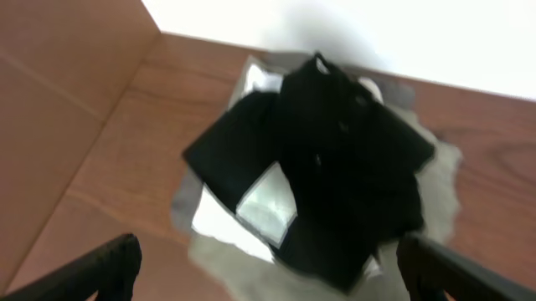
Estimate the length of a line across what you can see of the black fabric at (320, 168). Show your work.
Actual size ≈ 20.0 cm
Endpoints: (248, 96), (392, 239)
Size in the image = √((392 − 248)² + (239 − 96)²) = 203 px
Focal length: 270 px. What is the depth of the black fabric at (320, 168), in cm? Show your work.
Depth = focal length × actual size ÷ size in the image = 270 × 20.0 ÷ 203 = 26.6 cm
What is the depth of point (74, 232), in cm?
39.2
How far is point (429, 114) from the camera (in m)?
0.414
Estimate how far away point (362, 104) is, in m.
0.283
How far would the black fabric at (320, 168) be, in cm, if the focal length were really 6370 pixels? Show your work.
Depth = focal length × actual size ÷ size in the image = 6370 × 20.0 ÷ 203 = 627.6 cm
